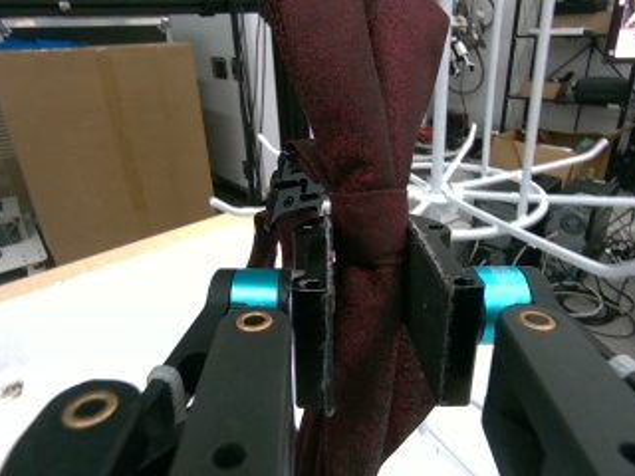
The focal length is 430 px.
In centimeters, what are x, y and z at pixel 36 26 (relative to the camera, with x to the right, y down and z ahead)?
(-121.2, -91.4, 186.5)

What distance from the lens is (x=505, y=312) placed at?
0.069 meters

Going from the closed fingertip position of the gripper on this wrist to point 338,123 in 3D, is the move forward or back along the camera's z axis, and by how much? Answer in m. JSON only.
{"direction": "back", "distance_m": 0.026}

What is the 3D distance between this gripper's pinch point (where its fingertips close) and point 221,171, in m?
2.472

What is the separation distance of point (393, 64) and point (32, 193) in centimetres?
194.7

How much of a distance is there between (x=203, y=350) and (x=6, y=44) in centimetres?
234.7

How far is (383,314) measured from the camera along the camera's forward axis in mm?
97

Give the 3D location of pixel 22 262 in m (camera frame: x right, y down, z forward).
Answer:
(-1.180, 0.100, 1.733)

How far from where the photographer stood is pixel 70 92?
64.91 inches

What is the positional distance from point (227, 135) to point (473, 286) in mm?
2375

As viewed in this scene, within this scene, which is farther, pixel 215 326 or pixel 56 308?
pixel 56 308

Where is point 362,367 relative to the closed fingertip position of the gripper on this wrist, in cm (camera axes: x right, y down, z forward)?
(0.0, 2.3, -1.4)

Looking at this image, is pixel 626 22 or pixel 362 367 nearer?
pixel 362 367

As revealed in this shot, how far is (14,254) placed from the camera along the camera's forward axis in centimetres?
179.6

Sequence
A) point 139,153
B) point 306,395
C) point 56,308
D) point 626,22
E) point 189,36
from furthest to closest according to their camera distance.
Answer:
point 189,36, point 139,153, point 626,22, point 56,308, point 306,395

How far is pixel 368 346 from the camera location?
9.7 centimetres

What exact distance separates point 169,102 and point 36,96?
49.8cm

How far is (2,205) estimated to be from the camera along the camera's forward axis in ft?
7.229

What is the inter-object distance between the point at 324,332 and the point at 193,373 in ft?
0.075

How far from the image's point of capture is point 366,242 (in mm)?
94

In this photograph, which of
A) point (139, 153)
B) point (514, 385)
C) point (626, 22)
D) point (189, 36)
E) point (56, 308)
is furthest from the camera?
point (189, 36)

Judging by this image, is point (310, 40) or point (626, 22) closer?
point (310, 40)

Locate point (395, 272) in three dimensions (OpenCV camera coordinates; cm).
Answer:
(1.8, 0.8, 9.7)

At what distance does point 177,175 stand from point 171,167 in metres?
0.047

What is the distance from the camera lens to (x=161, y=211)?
6.631 feet

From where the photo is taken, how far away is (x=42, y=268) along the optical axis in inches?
68.32

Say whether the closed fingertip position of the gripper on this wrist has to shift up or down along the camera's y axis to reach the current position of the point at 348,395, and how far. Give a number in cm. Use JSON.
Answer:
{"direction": "down", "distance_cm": 3.0}
